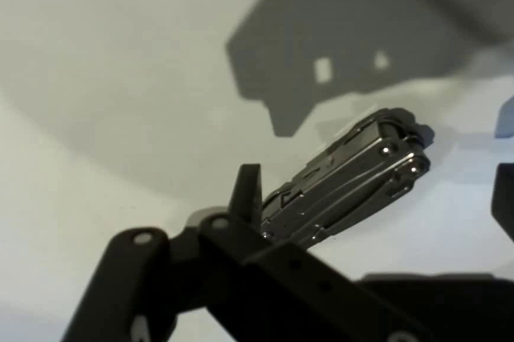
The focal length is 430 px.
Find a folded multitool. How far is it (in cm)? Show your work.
Pixel: (347, 188)
Opposite edges: (322, 151), (372, 213)
Apparent size = sqrt((372 - 322)**2 + (213 - 151)**2) = 80 px
True size ~ 3.4 cm
Distance = focal length * true size / apparent size = 430 * 3.4 / 80 = 18.3 cm
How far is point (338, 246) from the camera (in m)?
0.251
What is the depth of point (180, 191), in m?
0.215
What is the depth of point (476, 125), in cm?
18.1
